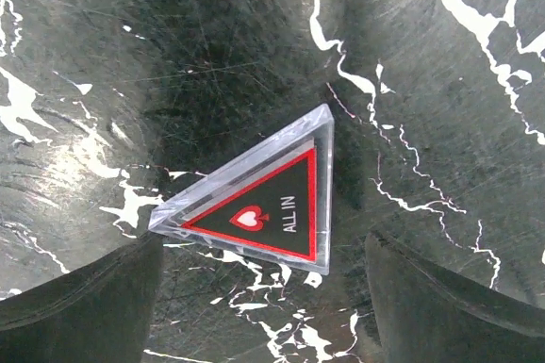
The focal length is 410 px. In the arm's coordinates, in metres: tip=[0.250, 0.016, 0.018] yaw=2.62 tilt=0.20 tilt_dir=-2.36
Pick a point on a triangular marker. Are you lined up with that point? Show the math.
Triangular marker: pixel (252, 211)
Spot straight below the gripper: (246, 236)
Error right in the image ≈ 0.002 m
Error up in the image ≈ 0.013 m
Image right, in the arm's axes = (cos(yaw), sin(yaw)) = (cos(2.62), sin(2.62)) = (-0.867, 0.498)
Image up, in the arm's axes = (-sin(yaw), cos(yaw)) = (-0.498, -0.867)
Move = error right × image right + error up × image up = 0.002 × (-0.867, 0.498) + 0.013 × (-0.498, -0.867) = (-0.008, -0.010) m
New position = tip + move = (0.250, 0.016) + (-0.008, -0.010) = (0.242, 0.006) m
Distance to move = √((-0.008)² + (-0.010)²) = 0.013 m
Lined up (within 0.02 m)? 0.013 < 0.02, so yes
